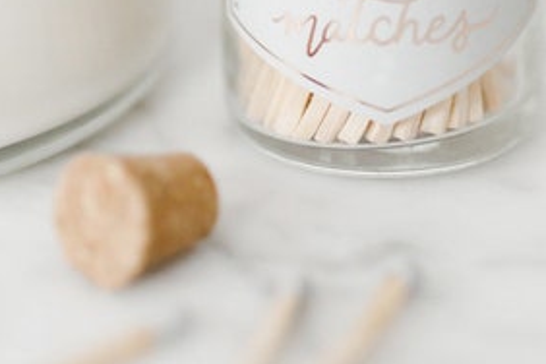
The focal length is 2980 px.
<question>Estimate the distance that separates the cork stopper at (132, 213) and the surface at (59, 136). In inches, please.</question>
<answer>1.9</answer>
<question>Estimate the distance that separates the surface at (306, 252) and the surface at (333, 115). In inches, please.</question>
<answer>1.0</answer>
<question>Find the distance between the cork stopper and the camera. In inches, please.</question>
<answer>15.7</answer>
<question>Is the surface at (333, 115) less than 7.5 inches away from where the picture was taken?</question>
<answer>no</answer>
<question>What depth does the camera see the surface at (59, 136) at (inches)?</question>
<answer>17.5</answer>
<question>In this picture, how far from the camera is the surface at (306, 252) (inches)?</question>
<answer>16.2</answer>
